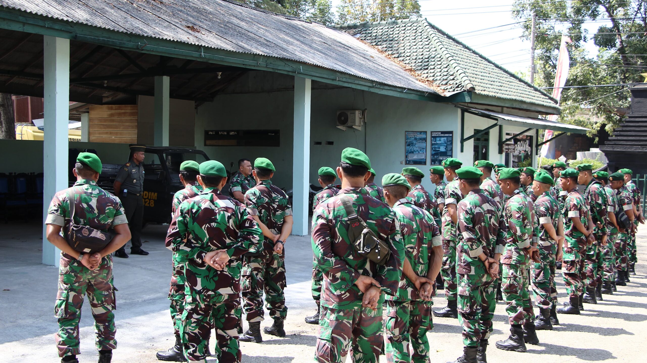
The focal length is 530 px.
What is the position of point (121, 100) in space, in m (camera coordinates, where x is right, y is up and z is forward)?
(-6.88, 2.77, 18.11)

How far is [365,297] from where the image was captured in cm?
352

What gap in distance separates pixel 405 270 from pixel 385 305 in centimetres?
243

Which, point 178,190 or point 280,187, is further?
point 280,187

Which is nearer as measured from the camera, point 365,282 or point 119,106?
point 365,282

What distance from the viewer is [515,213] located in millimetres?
5688

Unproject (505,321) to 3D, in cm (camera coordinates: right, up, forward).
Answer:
(226, -175, 662)

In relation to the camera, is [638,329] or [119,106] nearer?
[638,329]

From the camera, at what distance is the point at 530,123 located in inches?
615

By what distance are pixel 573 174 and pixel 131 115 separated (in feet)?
48.2

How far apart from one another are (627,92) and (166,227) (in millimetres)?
25630

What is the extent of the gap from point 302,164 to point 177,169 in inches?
108

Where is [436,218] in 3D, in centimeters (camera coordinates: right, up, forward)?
(139, -46, 654)

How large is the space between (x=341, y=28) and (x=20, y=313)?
700 inches

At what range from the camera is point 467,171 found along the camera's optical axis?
505cm

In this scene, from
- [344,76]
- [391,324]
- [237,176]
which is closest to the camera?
[391,324]

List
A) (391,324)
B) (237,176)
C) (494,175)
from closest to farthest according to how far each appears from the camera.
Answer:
(391,324) → (237,176) → (494,175)

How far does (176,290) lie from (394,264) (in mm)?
2236

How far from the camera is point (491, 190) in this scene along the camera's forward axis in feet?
22.6

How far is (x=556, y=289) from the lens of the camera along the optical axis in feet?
24.5

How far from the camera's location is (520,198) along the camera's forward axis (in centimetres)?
570

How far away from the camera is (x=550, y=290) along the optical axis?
6277mm

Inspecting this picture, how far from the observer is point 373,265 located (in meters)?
3.65
